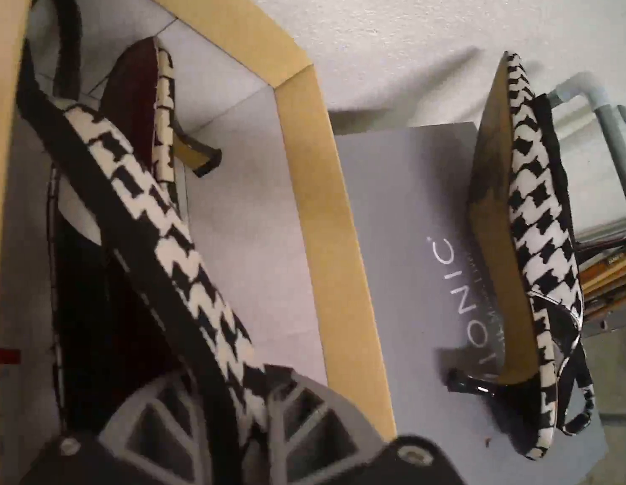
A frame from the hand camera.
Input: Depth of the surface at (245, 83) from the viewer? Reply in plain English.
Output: Somewhere near 20.9 cm.
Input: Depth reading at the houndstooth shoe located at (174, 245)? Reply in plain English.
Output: 9.6 cm from the camera.
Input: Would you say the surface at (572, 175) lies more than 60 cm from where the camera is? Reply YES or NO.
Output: YES
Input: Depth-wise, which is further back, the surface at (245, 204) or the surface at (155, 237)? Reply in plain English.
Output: The surface at (245, 204) is farther.
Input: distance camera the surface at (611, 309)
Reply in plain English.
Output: About 172.0 cm from the camera.
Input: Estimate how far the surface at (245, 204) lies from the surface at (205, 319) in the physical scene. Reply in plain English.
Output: roughly 11.7 cm
